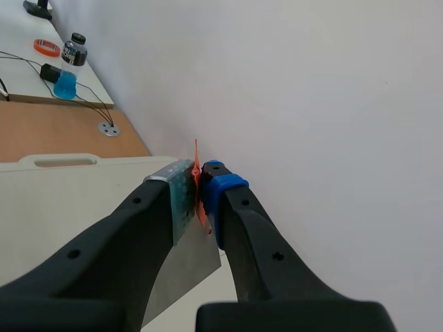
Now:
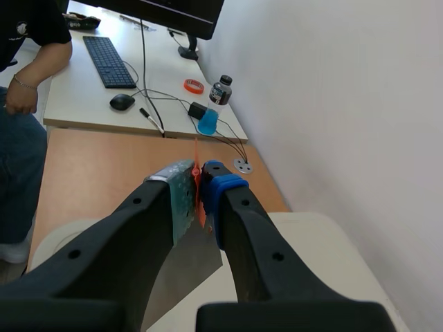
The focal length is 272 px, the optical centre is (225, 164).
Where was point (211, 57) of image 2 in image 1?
[69, 17]
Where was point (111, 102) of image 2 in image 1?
out of view
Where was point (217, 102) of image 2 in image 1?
[71, 63]
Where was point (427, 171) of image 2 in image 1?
[252, 114]
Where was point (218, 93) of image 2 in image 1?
[71, 52]
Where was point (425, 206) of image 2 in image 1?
[252, 143]
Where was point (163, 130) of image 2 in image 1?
[7, 93]
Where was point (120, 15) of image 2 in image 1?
out of view
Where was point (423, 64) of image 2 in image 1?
[244, 27]
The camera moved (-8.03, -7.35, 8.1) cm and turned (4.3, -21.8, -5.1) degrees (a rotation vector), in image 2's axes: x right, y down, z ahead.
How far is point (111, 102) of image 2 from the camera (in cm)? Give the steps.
Same point in image 1: out of view, so can't triangulate
Estimated depth ~ 89.3 cm
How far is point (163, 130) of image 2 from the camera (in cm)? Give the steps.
Same point in image 1: (7, 93)
Lens distortion: too large to triangulate
Estimated depth ~ 91.2 cm
